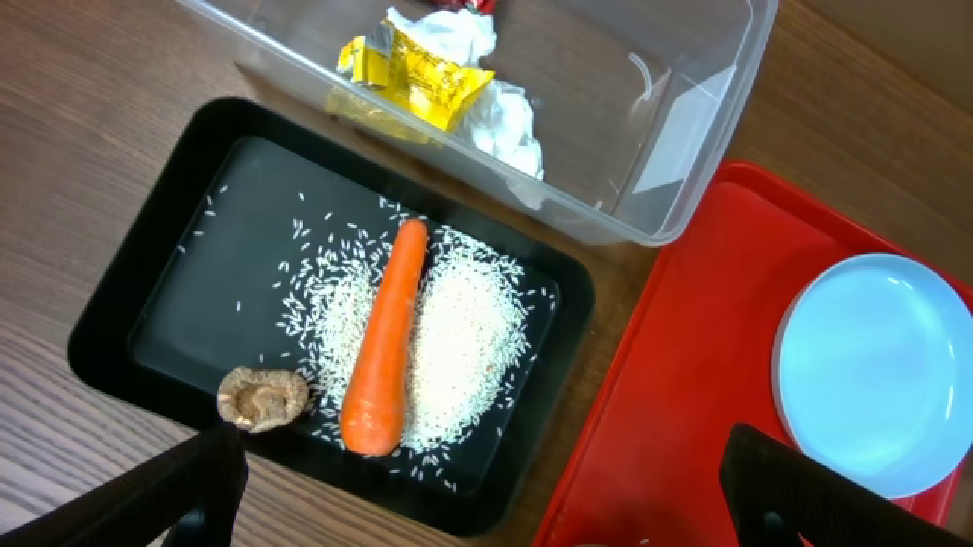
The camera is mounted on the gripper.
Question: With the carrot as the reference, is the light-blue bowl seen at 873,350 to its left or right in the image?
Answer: right

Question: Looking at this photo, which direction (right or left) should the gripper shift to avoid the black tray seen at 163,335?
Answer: right

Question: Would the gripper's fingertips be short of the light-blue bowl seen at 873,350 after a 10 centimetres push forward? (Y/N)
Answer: Y

